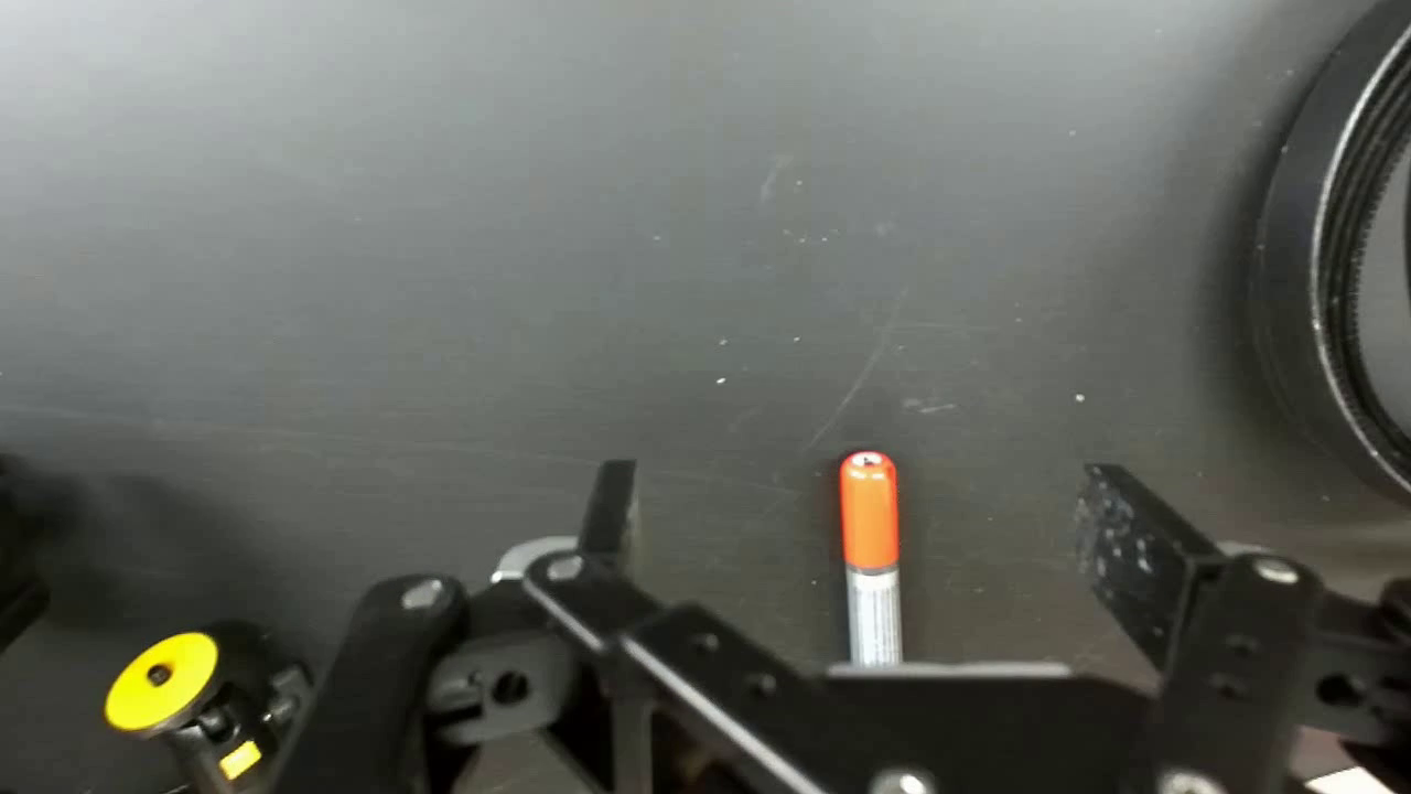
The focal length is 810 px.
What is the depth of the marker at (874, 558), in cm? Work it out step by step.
Physical size ~ 1.8 cm
Edge pixels: (843, 559), (898, 558)
Size in pixels = sqrt((898 - 843)**2 + (559 - 558)**2) = 55 px
Depth = focal length * physical size / size in pixels = 810 * 1.8 / 55 = 26.5 cm
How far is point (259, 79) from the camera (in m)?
0.237
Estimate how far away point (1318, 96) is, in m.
0.242
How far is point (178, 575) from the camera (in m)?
0.292
